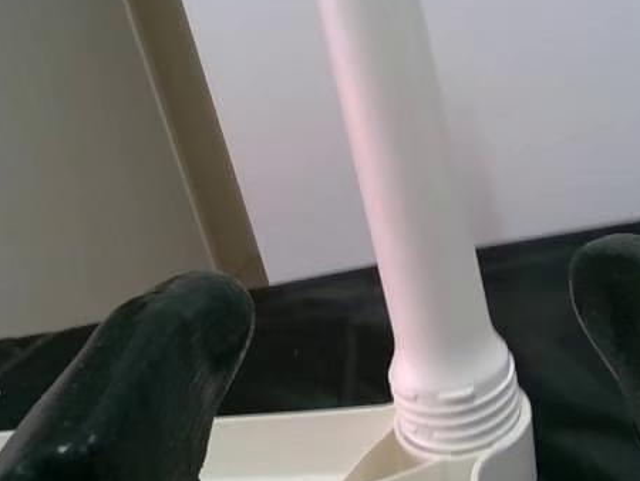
### distance from camera to the spot at pixel 398,441? Give it in centimetres. Reply in plain English.
Close to 25.3 cm.

### At what distance from the camera does the spot at pixel 204,330 appear? Give it in centimetres. Reply in plain English.
It's 8.3 cm away.

### How far away from the viewer does the spot at pixel 137,360 sit? Give it in centimetres. Reply in plain English.
The depth is 7.1 cm.

### Tell me how far into the scene the spot at pixel 47,427 sits, measured from the camera. Give it in centimetres. Reply in plain English.
Maybe 6.5 cm.

